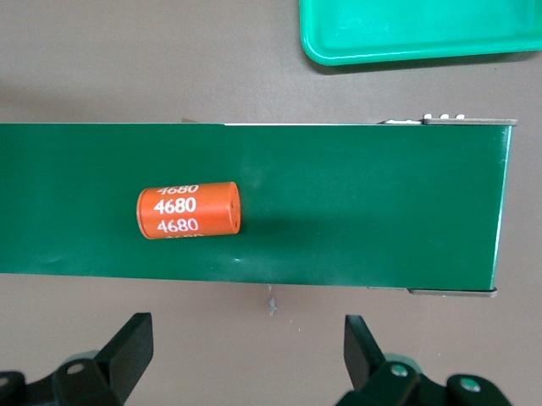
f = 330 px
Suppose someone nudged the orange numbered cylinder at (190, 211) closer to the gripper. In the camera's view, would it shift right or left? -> right
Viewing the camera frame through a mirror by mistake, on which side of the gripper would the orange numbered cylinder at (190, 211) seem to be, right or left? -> right
